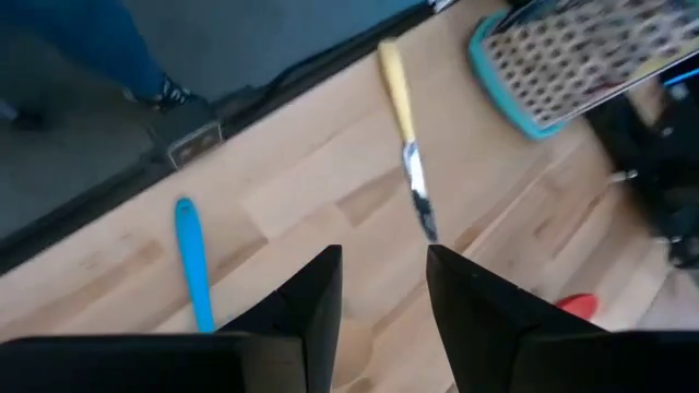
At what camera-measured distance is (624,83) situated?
12.46 inches

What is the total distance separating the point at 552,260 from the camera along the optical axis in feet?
1.359

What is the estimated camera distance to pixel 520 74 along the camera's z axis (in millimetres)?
372

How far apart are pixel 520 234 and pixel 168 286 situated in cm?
35.9

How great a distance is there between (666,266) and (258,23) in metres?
1.105

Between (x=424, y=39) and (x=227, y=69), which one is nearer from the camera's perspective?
(x=424, y=39)

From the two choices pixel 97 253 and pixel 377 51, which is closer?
pixel 97 253

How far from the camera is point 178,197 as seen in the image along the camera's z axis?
0.289m

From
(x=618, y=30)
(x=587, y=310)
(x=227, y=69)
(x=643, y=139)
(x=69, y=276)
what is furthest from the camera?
(x=227, y=69)

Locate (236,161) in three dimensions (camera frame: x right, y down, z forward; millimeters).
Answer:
(-105, -31, 309)

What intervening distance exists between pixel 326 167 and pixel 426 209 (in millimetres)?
112

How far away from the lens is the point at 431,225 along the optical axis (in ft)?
1.199

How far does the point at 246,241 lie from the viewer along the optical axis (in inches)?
11.88

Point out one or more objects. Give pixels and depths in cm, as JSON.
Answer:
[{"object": "yellow-handled knife", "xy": [406, 142], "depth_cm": 36.6}]

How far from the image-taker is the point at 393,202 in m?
0.355

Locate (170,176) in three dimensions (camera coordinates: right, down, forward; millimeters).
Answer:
(-153, -16, 289)

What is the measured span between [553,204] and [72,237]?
479 mm

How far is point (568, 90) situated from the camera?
1.151 feet
